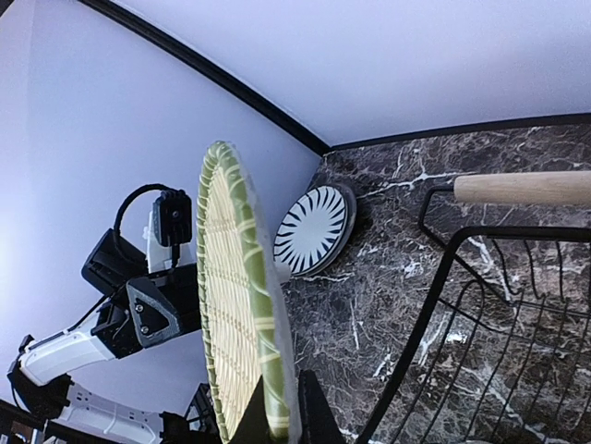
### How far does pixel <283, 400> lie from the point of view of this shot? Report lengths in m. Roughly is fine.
roughly 0.06 meters

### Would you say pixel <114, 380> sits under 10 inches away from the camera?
no

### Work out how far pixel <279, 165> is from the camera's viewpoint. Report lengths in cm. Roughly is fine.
roughly 81 centimeters

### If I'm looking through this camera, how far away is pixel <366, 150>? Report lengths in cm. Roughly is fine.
roughly 66 centimeters

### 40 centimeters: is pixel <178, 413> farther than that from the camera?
yes

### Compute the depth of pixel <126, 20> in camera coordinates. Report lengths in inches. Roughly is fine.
roughly 23 inches

